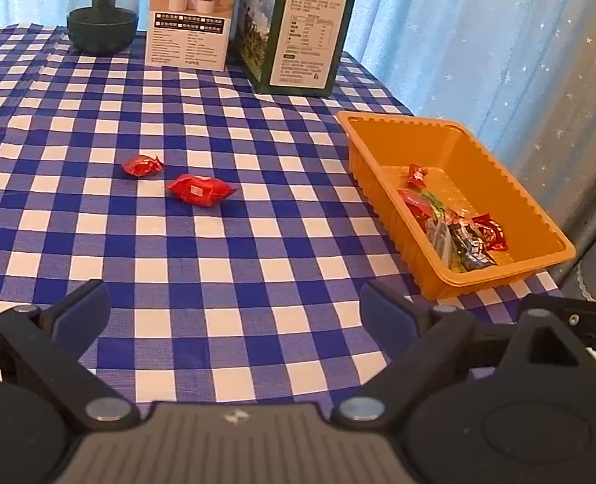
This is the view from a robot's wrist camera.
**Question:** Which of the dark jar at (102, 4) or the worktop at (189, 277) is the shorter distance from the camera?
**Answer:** The worktop is closest.

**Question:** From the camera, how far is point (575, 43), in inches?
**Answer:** 36.4 in or so.

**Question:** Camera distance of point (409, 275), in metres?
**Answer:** It's about 0.431 m away.

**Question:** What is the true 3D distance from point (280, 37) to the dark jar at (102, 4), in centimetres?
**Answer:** I'd say 30.3 cm.

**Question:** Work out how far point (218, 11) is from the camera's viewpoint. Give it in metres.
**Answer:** 0.591 m.

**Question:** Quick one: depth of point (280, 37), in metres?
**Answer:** Close to 0.573 m.

